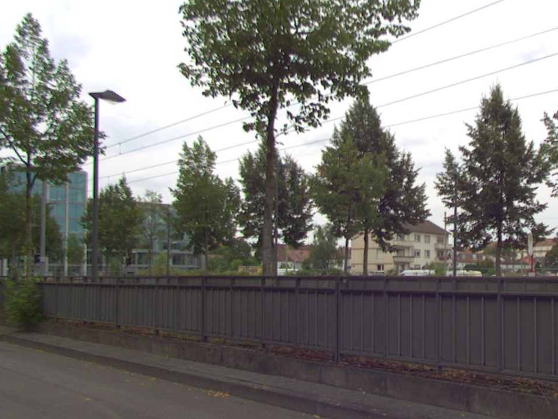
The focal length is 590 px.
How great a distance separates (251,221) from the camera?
48170 mm

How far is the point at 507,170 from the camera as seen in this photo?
28224 millimetres

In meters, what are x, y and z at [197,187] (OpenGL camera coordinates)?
(-3.82, 1.00, -30.06)

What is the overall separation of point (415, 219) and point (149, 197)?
32138mm

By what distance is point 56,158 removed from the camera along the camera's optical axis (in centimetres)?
1664

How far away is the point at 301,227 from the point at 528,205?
18.3 m

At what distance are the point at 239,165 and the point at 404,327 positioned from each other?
4116 cm

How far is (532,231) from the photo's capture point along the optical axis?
29729 mm

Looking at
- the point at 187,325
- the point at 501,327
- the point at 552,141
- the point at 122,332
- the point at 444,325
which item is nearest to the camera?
the point at 501,327

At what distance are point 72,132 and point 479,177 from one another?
21151 mm

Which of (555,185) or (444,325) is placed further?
(555,185)

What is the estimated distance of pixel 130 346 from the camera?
398 inches

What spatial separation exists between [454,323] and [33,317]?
10.9m

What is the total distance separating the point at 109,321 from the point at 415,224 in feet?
94.9

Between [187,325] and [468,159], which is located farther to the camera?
[468,159]

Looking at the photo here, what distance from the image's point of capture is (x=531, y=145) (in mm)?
29793

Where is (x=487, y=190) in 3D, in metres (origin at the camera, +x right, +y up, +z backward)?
(10.90, 1.06, -29.67)

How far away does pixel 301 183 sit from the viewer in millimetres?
45664

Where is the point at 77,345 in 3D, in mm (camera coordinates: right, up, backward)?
(-3483, -2344, -11032)

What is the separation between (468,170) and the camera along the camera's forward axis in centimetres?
3042

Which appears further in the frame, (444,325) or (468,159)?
(468,159)

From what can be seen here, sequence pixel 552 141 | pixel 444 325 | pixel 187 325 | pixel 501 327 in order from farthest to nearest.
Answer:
pixel 552 141
pixel 187 325
pixel 444 325
pixel 501 327

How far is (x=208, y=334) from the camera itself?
8618 mm
